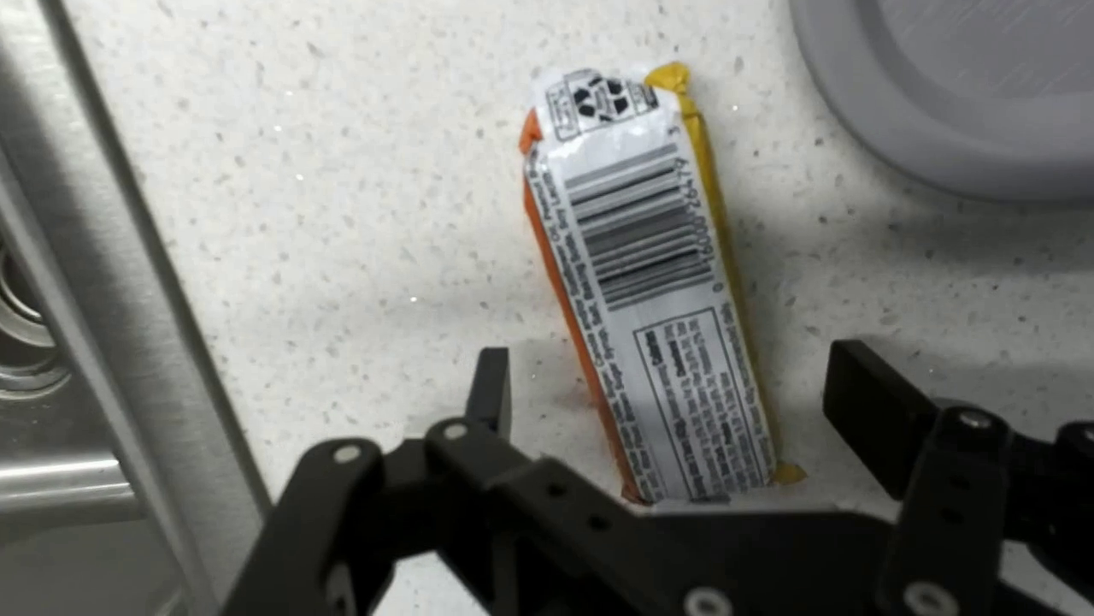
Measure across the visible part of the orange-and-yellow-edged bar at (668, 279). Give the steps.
Real size ≈ 4.0 cm
Edge pixels: (561, 310), (732, 262)
Size in the image = √((732 - 561)² + (310 - 262)²) = 178 px
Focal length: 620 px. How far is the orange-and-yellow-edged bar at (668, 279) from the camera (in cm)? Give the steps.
Distance = focal length · real size / size in the image = 620 · 4.0 / 178 = 13.9 cm
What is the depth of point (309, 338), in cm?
18.1
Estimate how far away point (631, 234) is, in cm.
13.6
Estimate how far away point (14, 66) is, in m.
0.157
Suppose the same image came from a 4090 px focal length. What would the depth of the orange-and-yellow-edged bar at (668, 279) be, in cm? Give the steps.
Distance = focal length · real size / size in the image = 4090 · 4.0 / 178 = 91.9 cm
